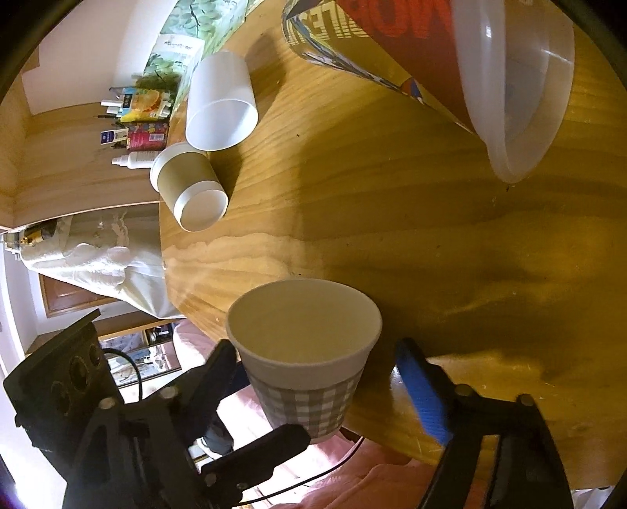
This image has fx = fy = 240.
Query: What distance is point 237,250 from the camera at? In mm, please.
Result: ~220 mm
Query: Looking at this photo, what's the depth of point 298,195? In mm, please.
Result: ~151 mm
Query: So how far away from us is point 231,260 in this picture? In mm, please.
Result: ~232 mm
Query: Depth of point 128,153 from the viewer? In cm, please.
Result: ~37.1 cm
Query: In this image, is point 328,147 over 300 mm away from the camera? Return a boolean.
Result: false
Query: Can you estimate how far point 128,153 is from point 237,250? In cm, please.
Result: ~46.3 cm
